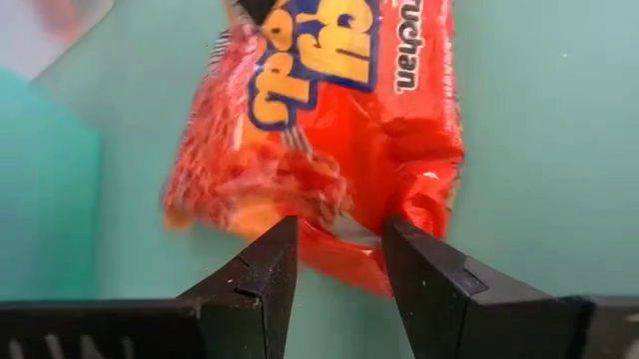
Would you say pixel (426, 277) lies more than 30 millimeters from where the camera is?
yes
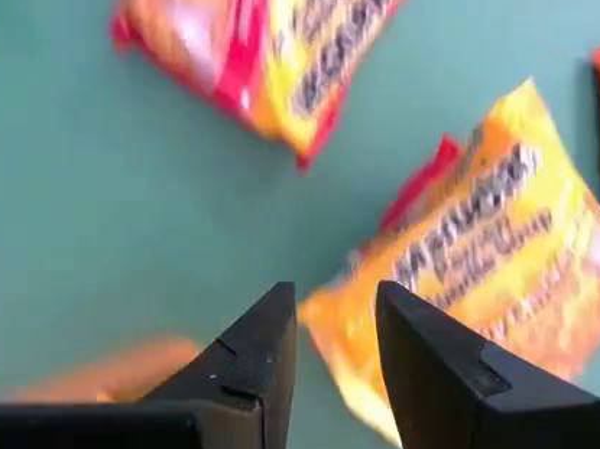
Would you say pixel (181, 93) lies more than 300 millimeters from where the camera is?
no
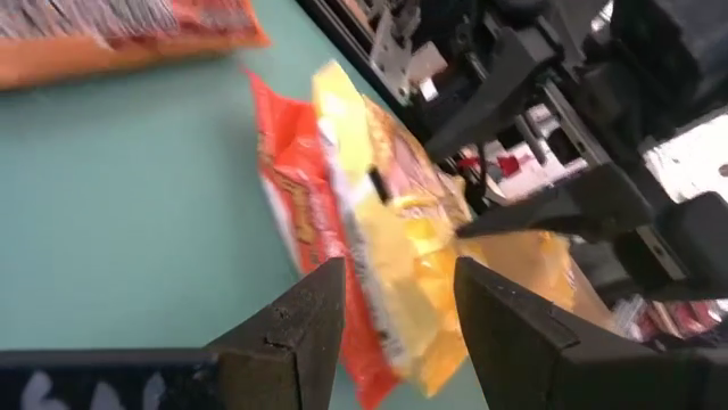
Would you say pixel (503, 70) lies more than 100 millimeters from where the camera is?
yes
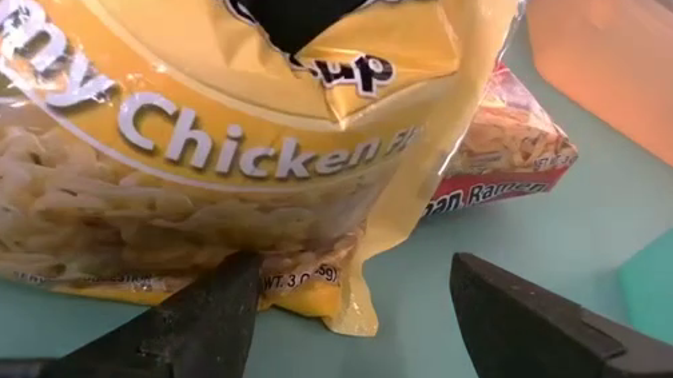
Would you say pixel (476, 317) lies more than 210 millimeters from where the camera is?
no
